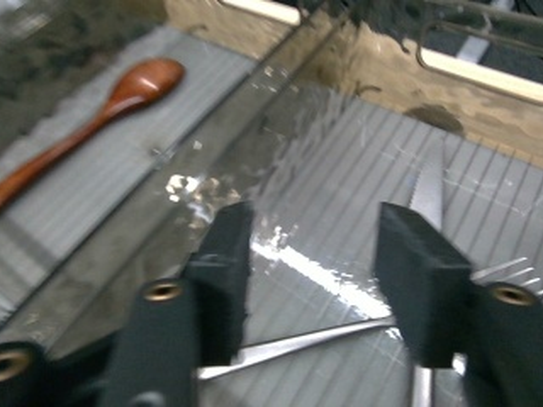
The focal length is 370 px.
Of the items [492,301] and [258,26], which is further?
[258,26]

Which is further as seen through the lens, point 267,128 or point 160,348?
point 267,128

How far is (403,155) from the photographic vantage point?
0.771 feet

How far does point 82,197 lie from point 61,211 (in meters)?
0.015

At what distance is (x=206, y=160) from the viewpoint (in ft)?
0.526

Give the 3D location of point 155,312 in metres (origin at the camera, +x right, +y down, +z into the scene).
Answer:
(-0.020, 0.019, 0.064)

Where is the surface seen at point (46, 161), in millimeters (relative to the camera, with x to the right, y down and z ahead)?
(-155, -29, 256)

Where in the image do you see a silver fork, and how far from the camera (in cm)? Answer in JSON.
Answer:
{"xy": [491, 272], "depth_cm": 19.0}

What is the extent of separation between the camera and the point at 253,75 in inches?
7.06

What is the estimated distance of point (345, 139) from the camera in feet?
0.809

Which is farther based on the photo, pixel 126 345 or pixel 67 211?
pixel 67 211

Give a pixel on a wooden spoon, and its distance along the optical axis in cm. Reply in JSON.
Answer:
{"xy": [78, 134], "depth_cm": 26.9}

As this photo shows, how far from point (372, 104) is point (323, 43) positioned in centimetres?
7.6

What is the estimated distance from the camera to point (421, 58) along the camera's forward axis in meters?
0.228

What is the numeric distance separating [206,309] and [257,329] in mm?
124

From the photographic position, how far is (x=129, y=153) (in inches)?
10.32

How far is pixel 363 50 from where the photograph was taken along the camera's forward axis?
238mm

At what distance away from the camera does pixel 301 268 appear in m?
0.204

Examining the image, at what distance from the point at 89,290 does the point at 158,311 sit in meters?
0.083
